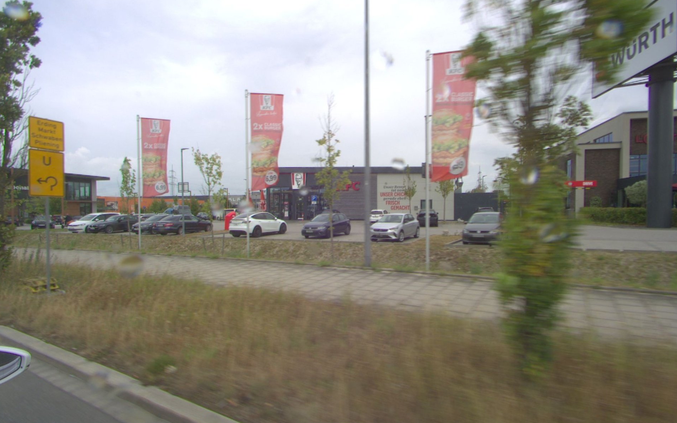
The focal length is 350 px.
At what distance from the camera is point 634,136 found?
32104mm

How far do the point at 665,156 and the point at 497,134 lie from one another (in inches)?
1045

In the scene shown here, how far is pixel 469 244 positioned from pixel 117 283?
14121 millimetres

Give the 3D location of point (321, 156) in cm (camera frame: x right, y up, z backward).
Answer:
(-69, 223, -1470)

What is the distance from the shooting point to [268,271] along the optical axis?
859 cm

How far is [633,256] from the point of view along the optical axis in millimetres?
11968

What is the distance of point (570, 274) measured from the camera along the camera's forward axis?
8.35ft

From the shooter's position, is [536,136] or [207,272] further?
[207,272]

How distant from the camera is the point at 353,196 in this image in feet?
136

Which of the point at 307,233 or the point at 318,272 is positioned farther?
the point at 307,233

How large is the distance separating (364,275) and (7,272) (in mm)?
8223

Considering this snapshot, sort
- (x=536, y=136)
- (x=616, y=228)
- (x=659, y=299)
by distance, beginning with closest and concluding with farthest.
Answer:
(x=536, y=136) < (x=659, y=299) < (x=616, y=228)

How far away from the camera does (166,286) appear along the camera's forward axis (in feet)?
21.2

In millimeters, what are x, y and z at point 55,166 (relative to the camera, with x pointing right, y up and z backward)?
(-5803, 883, -7177)

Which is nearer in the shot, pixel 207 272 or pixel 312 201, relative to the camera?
pixel 207 272

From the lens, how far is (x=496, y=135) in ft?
10.1

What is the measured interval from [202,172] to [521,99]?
54.9ft

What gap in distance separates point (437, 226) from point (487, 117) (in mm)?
27428

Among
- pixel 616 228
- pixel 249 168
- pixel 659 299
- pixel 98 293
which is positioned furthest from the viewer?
pixel 616 228

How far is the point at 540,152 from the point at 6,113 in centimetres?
1046

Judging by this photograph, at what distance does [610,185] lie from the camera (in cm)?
3260

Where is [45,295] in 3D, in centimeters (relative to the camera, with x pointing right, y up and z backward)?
(-465, -128, -553)

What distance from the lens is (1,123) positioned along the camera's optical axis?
7797 millimetres
